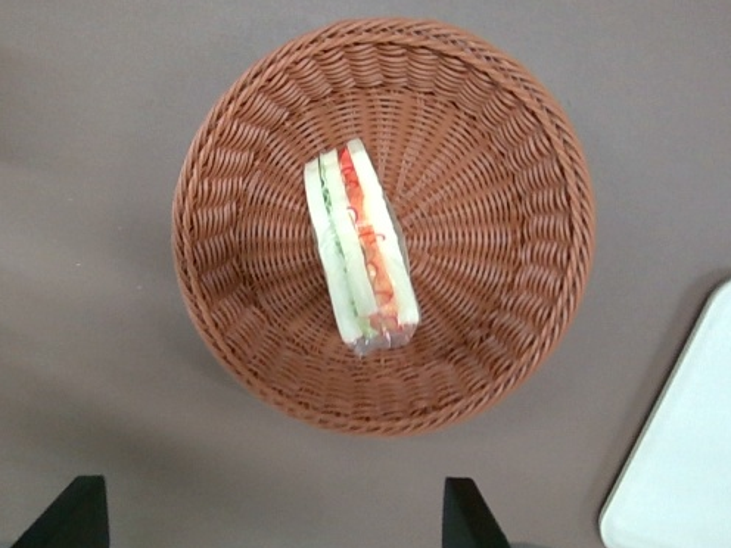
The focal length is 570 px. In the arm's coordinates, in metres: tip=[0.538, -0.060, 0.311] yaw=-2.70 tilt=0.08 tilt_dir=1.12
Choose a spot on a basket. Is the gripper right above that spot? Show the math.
Basket: pixel (494, 162)
Spot straight below the gripper: (327, 289)
Gap right in the picture ≈ 0.125 m
Gap up in the picture ≈ 0.094 m
Picture right, in the arm's axes = (cos(yaw), sin(yaw)) = (cos(-2.70), sin(-2.70)) = (-0.904, -0.427)
Picture up, in the arm's axes = (-sin(yaw), cos(yaw)) = (0.427, -0.904)
Move = gap right × picture right + gap up × picture up = 0.125 × (-0.904, -0.427) + 0.094 × (0.427, -0.904) = (-0.073, -0.138) m
Target = tip + move = (0.538, -0.060) + (-0.073, -0.138) = (0.465, -0.198) m
Length of the move = √((-0.073)² + (-0.138)²) = 0.156 m
Lined up (within 0.02 m)? 0.156 ≥ 0.02, so no
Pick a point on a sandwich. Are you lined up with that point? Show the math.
Sandwich: pixel (360, 251)
Spot straight below the gripper: (327, 289)
Gap right in the picture ≈ 0.025 m
Gap up in the picture ≈ 0.041 m
Picture right, in the arm's axes = (cos(yaw), sin(yaw)) = (cos(-2.70), sin(-2.70)) = (-0.904, -0.427)
Picture up, in the arm's axes = (-sin(yaw), cos(yaw)) = (0.427, -0.904)
Move = gap right × picture right + gap up × picture up = 0.025 × (-0.904, -0.427) + 0.041 × (0.427, -0.904) = (-0.005, -0.048) m
Target = tip + move = (0.538, -0.060) + (-0.005, -0.048) = (0.533, -0.108) m
Length of the move = √((-0.005)² + (-0.048)²) = 0.048 m
Lined up (within 0.02 m)? 0.048 ≥ 0.02, so no
